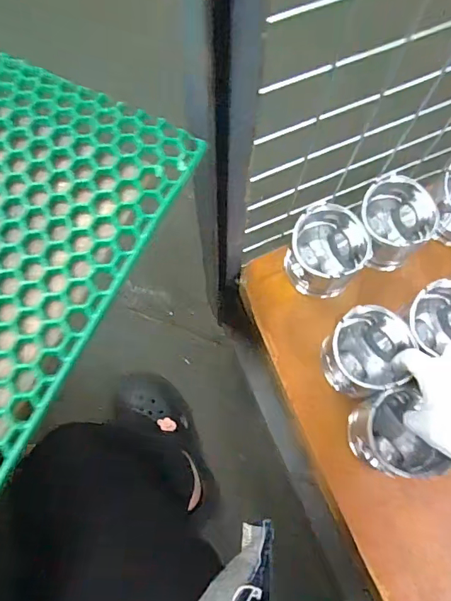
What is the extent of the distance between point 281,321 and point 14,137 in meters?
0.437

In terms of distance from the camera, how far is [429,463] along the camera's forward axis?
1.663ft

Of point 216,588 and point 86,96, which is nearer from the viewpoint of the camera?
point 86,96

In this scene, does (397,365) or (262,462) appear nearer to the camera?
(397,365)

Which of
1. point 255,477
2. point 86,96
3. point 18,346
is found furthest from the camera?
point 255,477

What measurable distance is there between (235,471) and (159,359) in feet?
0.790

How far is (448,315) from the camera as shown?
22.07 inches

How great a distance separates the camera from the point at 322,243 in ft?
1.946

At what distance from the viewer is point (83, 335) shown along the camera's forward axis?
195 millimetres

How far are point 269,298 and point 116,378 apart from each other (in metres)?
0.357

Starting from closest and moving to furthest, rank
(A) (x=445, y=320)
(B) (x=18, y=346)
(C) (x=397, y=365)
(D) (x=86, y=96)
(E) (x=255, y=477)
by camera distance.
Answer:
(B) (x=18, y=346)
(D) (x=86, y=96)
(C) (x=397, y=365)
(A) (x=445, y=320)
(E) (x=255, y=477)

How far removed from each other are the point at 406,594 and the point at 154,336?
538 millimetres

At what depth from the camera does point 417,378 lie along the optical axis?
47.1 centimetres

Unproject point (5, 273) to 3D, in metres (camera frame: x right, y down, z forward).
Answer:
(-0.095, -0.012, 0.203)

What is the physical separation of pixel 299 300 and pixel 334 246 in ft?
0.270

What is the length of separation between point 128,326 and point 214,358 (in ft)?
0.551

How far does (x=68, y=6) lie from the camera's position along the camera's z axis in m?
2.216

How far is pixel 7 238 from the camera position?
0.208 m

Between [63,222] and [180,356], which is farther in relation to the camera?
[180,356]

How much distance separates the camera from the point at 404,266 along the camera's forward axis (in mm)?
621

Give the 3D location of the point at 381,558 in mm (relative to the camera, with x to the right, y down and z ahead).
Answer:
(172, 285, 516)

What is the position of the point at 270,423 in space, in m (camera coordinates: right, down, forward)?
(0.063, 0.173, 0.654)

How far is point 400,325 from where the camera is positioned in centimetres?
51.8
